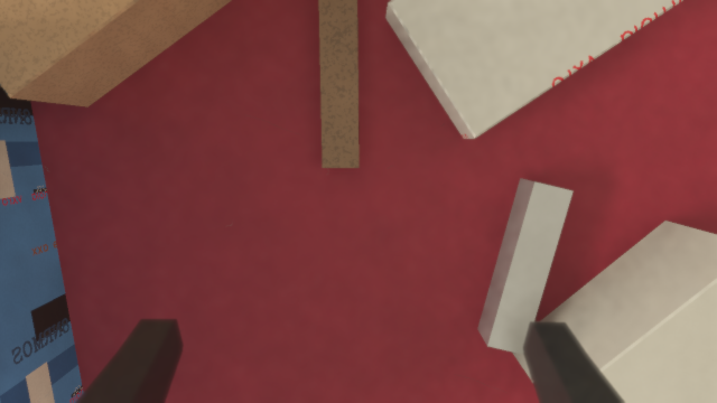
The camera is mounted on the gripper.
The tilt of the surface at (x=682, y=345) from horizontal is 0 deg.
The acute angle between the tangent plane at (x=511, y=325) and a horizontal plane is 0 deg.
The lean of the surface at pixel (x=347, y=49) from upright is 90 deg.
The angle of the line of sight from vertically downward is 7 deg.
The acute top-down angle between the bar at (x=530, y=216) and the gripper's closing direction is 77 deg.
